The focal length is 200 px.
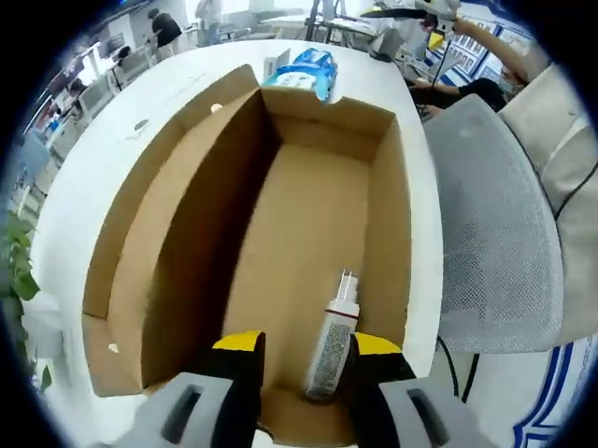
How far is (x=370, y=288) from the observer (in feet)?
0.532

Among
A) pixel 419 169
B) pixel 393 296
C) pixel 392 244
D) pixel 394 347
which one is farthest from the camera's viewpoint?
pixel 419 169

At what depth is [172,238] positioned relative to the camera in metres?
0.107

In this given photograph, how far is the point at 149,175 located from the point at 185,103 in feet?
0.758

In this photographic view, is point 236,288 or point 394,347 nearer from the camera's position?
point 394,347

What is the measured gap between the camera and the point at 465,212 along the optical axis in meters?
0.235

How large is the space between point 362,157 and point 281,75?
0.225 metres

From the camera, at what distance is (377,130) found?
0.189m

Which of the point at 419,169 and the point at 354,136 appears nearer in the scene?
the point at 354,136

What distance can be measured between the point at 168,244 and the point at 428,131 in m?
0.466

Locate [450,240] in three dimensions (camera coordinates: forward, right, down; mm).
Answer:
(252, 225, -4)

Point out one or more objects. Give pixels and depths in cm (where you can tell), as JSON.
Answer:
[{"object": "blue wipes pack", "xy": [306, 71]}, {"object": "grey mesh chair", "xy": [496, 224]}, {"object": "open shoe box", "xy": [178, 224], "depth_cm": 11.1}, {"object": "spray bottle", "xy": [334, 339], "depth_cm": 14.5}, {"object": "white table", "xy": [65, 187]}]

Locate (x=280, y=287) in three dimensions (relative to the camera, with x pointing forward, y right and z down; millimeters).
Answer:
(183, -26, 42)

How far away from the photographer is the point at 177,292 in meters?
0.115

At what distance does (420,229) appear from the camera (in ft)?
0.730

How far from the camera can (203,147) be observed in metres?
0.132

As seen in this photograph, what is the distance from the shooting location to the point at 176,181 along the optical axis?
12.9 centimetres

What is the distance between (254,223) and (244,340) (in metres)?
0.134
